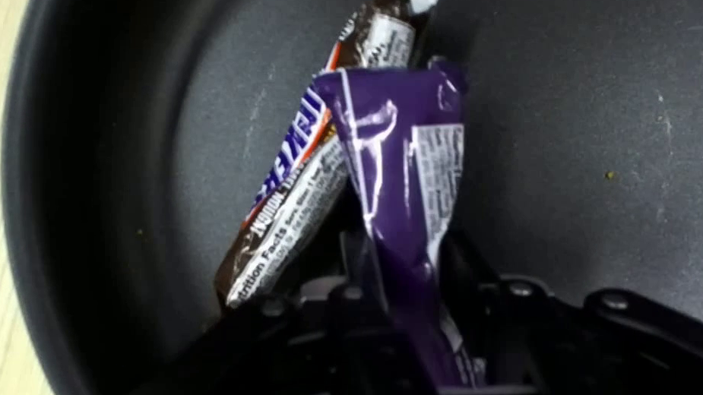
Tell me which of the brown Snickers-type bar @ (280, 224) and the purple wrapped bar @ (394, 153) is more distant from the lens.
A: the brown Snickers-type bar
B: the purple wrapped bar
A
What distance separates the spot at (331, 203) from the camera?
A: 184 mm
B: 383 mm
A
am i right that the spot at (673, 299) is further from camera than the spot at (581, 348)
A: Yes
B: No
A
